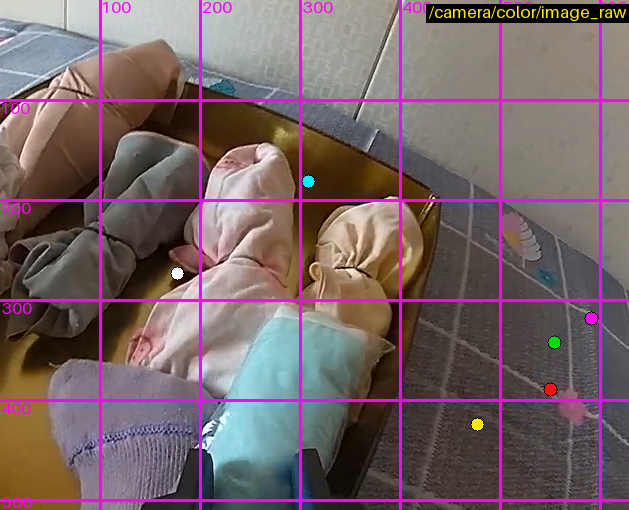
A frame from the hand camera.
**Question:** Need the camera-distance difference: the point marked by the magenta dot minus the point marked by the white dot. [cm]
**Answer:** 15.3 cm

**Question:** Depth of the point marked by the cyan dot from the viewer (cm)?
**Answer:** 31.2 cm

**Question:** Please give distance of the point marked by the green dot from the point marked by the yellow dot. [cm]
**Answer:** 13.8 cm

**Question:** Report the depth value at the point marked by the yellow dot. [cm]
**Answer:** 26.4 cm

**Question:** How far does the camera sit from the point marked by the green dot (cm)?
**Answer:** 34.7 cm

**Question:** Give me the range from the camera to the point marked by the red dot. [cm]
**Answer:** 31.0 cm

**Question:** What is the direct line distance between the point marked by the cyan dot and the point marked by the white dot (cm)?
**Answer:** 12.2 cm

